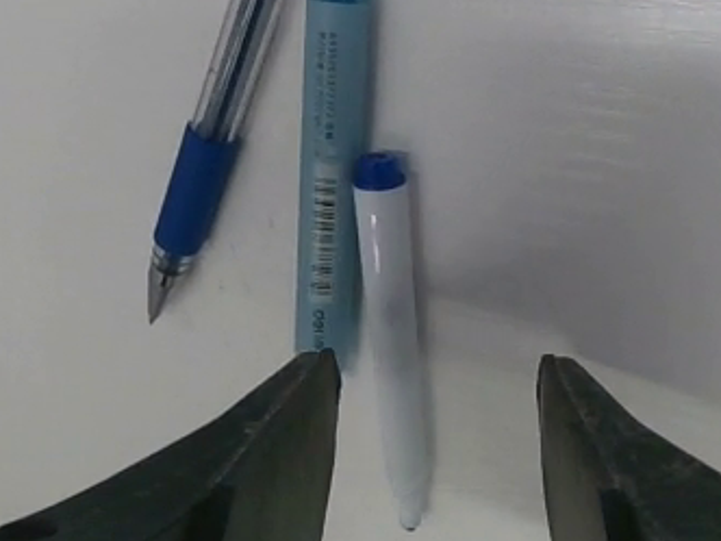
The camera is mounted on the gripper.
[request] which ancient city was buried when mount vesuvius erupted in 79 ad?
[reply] pompeii
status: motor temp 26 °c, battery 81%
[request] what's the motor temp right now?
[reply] the motor temp is 26 °c.
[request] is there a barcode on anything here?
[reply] yes, there is
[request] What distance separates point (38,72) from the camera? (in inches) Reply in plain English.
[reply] 7.7 in from the camera.
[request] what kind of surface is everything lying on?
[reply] a plain white surface
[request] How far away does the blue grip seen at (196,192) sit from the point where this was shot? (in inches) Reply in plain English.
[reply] Looks like 7.0 in.
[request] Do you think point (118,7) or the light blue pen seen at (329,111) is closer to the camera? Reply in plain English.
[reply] Going with the light blue pen seen at (329,111).
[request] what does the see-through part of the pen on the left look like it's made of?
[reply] clear plastic
